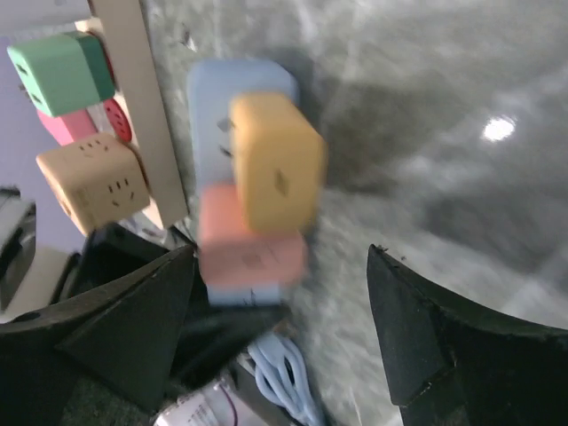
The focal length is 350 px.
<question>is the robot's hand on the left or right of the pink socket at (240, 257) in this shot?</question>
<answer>right</answer>
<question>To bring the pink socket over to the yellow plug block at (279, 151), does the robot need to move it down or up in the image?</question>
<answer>up</answer>
